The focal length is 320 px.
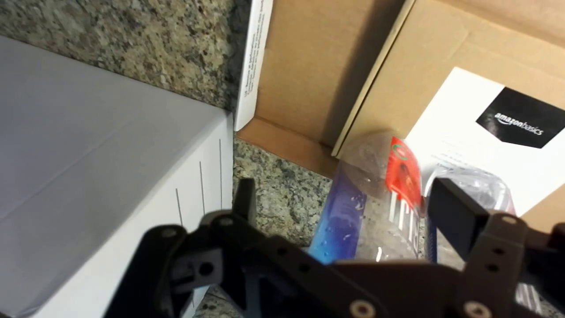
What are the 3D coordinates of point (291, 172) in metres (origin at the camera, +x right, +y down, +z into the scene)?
(0.008, 0.016, 0.411)

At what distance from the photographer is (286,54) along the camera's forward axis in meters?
0.309

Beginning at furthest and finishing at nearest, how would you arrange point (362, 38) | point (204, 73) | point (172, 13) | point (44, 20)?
point (44, 20) > point (204, 73) > point (172, 13) > point (362, 38)

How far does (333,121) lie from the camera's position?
33.7cm

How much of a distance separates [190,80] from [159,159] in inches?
4.57

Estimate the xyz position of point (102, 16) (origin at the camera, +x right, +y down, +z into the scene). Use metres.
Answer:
(-0.200, -0.158, 0.357)

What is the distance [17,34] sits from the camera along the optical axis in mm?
419

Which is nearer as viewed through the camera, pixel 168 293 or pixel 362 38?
pixel 168 293

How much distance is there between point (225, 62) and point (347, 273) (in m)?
0.294

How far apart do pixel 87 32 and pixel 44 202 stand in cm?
22.7

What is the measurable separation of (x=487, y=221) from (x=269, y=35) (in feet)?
0.804

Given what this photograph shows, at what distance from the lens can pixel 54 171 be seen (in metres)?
0.273

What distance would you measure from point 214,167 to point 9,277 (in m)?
0.208

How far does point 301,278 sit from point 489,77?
0.781 ft

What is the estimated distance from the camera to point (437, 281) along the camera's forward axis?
0.089 m

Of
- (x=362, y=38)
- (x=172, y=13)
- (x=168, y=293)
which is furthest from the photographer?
(x=172, y=13)

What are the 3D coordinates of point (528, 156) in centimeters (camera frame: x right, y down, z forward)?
(20.3, -0.3, 27.0)

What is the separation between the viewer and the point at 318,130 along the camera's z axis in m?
0.350

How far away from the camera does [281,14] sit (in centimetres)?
28.7

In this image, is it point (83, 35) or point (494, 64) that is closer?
point (494, 64)

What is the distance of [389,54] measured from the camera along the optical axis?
0.255 metres

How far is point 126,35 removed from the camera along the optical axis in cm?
36.2

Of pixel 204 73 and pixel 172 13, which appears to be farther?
pixel 204 73
